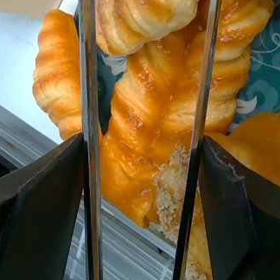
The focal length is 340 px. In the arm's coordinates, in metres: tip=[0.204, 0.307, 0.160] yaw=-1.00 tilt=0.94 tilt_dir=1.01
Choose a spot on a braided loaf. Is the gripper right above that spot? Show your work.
Braided loaf: pixel (157, 110)
Going straight down, the gripper lands at: (227, 119)
Error right in the image: about -0.053 m
Error up in the image: about 0.006 m
Image right, in the arm's axes = (cos(yaw), sin(yaw)) = (cos(-1.00), sin(-1.00)) = (0.540, -0.841)
Image up, in the arm's axes = (-sin(yaw), cos(yaw)) = (0.841, 0.540)
Move = error right * image right + error up * image up = -0.053 * (0.540, -0.841) + 0.006 * (0.841, 0.540) = (-0.024, 0.048) m
New position = tip + move = (0.204, 0.307) + (-0.024, 0.048) = (0.180, 0.355) m
Length of the move = sqrt((-0.024)^2 + 0.048^2) = 0.054 m
Lined up (within 0.02 m)? 0.054 >= 0.02, so no
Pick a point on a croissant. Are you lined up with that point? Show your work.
Croissant: pixel (57, 66)
Going straight down, the gripper lands at: (227, 119)
Error right in the image: about -0.127 m
Error up in the image: about 0.039 m
Image right, in the arm's axes = (cos(yaw), sin(yaw)) = (cos(-1.00), sin(-1.00)) = (0.540, -0.841)
Image up, in the arm's axes = (-sin(yaw), cos(yaw)) = (0.841, 0.540)
Move = error right * image right + error up * image up = -0.127 * (0.540, -0.841) + 0.039 * (0.841, 0.540) = (-0.036, 0.128) m
New position = tip + move = (0.204, 0.307) + (-0.036, 0.128) = (0.168, 0.435) m
Length of the move = sqrt((-0.036)^2 + 0.128^2) = 0.133 m
Lined up (within 0.02 m)? 0.133 >= 0.02, so no
